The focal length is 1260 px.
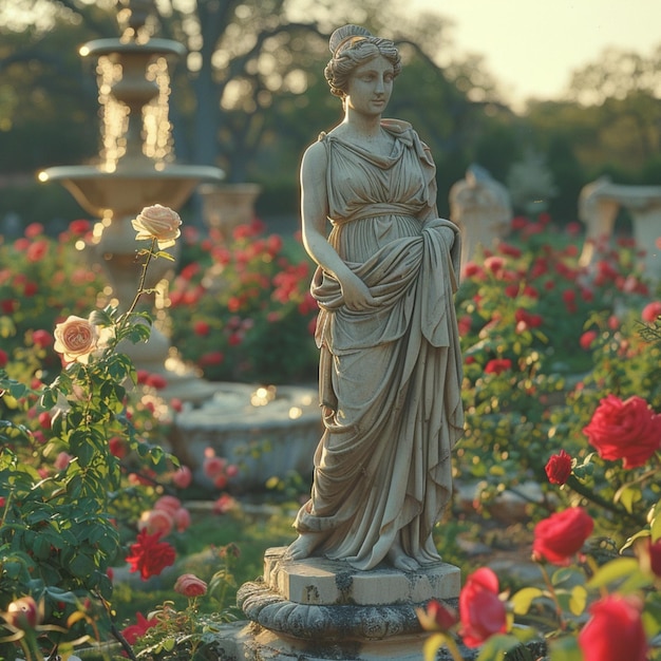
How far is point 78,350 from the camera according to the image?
4.23 metres

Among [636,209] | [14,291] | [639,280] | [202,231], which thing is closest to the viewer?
[639,280]

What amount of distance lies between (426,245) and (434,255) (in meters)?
0.05

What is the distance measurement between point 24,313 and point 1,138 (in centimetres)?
3618

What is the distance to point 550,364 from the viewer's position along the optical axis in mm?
9391

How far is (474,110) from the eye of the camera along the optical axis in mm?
48156

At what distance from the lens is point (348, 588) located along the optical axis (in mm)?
4199

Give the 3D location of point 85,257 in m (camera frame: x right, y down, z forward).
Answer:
(-1.92, -0.57, 9.87)

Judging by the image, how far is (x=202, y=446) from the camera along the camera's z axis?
8734 mm

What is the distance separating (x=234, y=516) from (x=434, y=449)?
12.4 ft

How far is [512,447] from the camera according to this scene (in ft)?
21.0

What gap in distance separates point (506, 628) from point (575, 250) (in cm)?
1167

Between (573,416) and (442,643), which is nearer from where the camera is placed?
(442,643)

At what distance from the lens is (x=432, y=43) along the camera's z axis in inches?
2084

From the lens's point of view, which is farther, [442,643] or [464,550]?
[464,550]

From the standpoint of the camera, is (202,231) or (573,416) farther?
(202,231)

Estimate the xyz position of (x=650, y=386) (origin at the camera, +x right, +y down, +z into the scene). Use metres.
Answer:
(1.59, 0.28, 6.24)

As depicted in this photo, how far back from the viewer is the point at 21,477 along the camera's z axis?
14.2 ft

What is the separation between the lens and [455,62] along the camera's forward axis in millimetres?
56625

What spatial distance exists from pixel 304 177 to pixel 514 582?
8.97 feet

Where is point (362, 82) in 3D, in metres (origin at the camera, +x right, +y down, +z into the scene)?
(0.11, -0.84, 4.29)

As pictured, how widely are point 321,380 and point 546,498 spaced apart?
7.81 ft

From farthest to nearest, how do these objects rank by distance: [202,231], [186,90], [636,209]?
1. [186,90]
2. [202,231]
3. [636,209]
